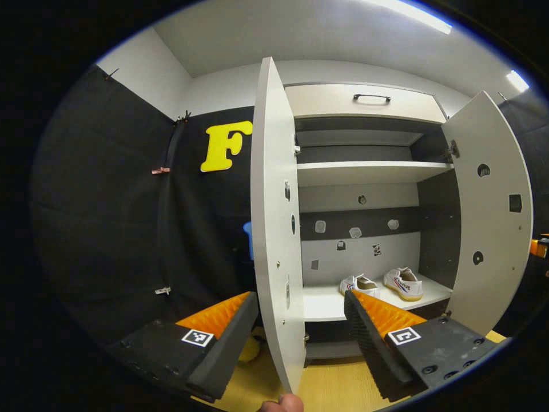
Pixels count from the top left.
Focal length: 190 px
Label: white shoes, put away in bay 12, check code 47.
Estimate the distance between the camera and the spot at pixel <290, 186>. A rough figure will do. 0.32 meters
How much more remote from the camera is the spot at pixel <396, 185> than the spot seen at <324, 303>? A rough figure will do. 0.14 meters
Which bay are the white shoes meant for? The white shoes are meant for bay 12.
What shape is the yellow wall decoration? The letter F
the depth at the spot at pixel <440, 232>? A rough figure will do. 0.42 meters
From the camera, how far is the pale grey shoe cabinet seen at <367, 171>? A rough figure will do. 0.48 meters
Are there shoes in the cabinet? Yes, there are.
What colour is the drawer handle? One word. Black
